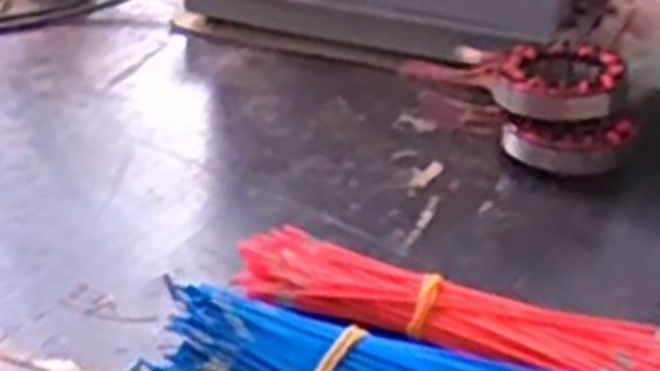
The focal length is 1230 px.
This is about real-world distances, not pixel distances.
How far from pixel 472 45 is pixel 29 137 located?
1.058 ft

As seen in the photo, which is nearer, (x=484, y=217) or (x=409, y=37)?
(x=484, y=217)

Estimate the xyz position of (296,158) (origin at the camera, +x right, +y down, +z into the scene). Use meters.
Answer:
(-0.023, -0.018, 0.827)

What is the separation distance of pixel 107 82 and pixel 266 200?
0.226 metres

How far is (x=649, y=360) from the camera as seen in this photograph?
2.032 feet

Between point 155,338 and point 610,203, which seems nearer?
point 155,338

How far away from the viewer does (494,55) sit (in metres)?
0.850

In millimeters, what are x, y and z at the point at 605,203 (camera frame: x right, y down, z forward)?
(170, 11, 774)

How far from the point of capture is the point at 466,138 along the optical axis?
827 millimetres

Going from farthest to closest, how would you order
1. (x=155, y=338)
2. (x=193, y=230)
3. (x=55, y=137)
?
(x=55, y=137) → (x=193, y=230) → (x=155, y=338)

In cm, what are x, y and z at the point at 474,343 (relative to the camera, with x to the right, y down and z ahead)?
(7.2, 7.9, 62.8)

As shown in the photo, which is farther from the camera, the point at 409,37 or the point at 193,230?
the point at 409,37

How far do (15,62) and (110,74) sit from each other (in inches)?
3.02

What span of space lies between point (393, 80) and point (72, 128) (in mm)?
235

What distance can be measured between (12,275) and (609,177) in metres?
0.376

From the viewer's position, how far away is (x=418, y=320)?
642mm

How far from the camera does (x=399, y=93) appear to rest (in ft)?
2.912

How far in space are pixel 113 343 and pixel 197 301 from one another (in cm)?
6.7

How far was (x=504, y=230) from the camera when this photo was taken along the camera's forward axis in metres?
0.750

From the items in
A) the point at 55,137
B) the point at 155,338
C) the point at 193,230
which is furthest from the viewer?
the point at 55,137

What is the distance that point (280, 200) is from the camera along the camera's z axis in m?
0.779

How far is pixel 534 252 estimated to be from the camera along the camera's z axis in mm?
736

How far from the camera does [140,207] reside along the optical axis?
30.48 inches
